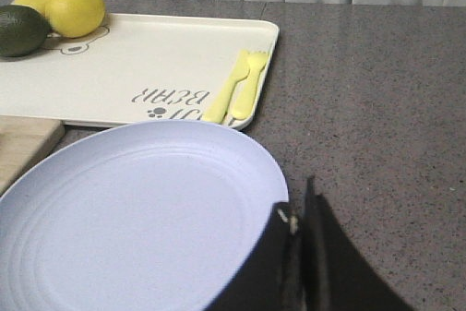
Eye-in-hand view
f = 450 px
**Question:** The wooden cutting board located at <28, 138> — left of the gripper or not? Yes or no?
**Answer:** yes

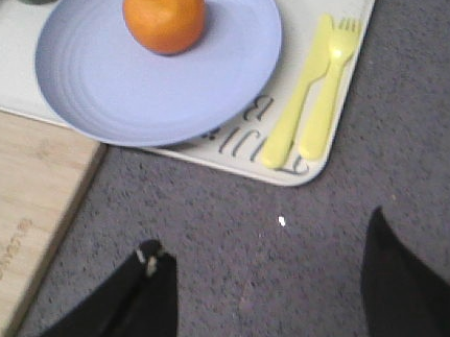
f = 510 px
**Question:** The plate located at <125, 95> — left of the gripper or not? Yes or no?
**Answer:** yes

